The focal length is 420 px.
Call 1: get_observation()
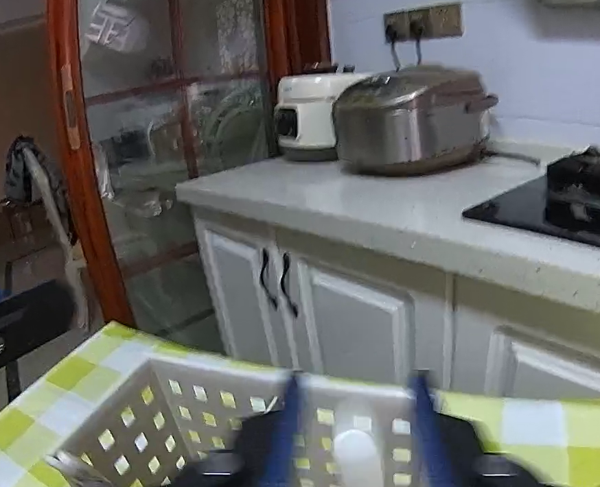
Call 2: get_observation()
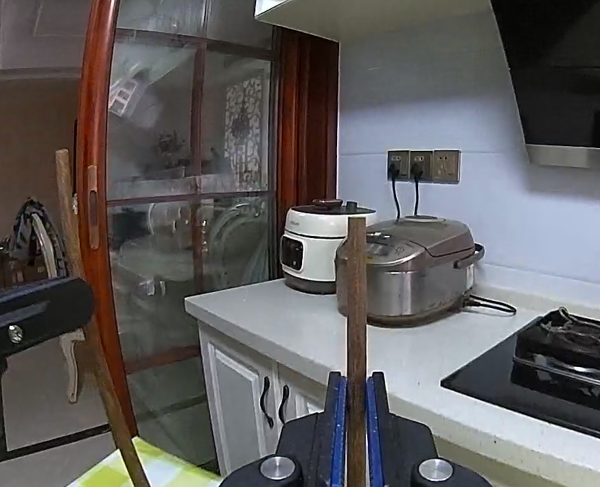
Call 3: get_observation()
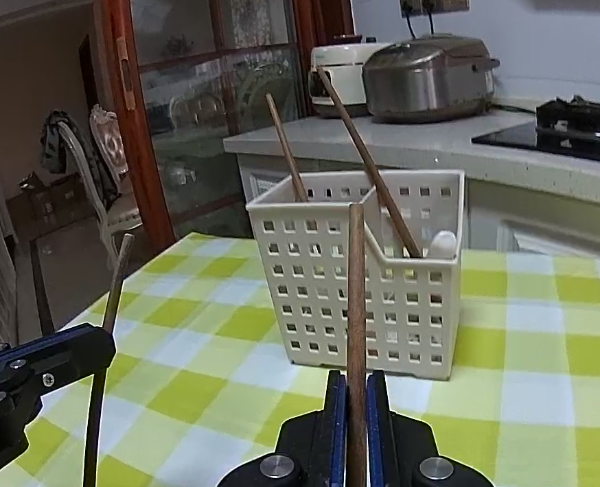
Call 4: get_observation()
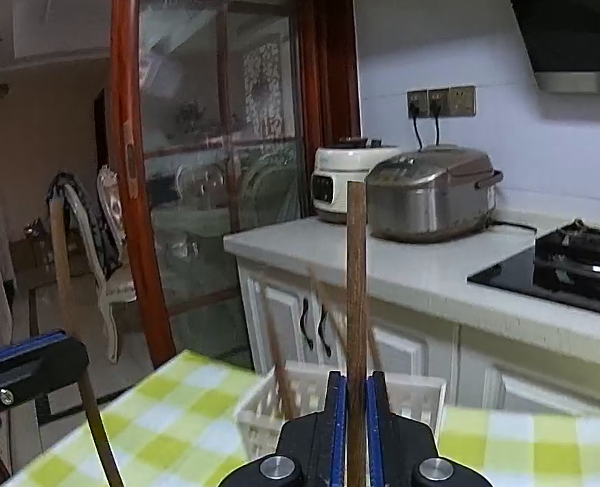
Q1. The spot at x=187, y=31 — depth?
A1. 123.4 centimeters.

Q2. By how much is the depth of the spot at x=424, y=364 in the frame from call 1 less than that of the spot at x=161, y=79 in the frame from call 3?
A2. 62.4 centimeters.

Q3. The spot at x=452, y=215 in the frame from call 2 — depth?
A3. 114.9 centimeters.

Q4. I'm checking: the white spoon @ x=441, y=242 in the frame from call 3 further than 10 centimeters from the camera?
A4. Yes.

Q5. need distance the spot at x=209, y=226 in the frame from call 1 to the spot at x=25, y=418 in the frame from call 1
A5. 69.5 centimeters.

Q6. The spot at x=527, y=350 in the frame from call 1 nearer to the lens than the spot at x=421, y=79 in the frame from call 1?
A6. Yes.

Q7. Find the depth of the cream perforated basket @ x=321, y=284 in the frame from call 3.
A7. 31.2 centimeters.

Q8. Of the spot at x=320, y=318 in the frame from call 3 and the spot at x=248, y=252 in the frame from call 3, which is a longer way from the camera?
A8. The spot at x=248, y=252 in the frame from call 3.

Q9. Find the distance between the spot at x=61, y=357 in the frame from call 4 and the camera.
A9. 14.0 centimeters.

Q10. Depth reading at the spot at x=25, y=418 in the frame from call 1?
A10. 38.2 centimeters.

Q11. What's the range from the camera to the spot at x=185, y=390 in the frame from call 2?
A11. 136.2 centimeters.

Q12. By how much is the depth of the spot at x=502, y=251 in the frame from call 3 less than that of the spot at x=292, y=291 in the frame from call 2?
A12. 57.8 centimeters.

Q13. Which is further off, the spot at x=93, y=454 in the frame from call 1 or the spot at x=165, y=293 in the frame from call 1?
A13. The spot at x=165, y=293 in the frame from call 1.

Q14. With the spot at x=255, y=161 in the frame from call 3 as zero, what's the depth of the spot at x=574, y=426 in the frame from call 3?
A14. -93.0 centimeters.

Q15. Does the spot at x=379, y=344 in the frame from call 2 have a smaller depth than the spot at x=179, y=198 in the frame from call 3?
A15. Yes.

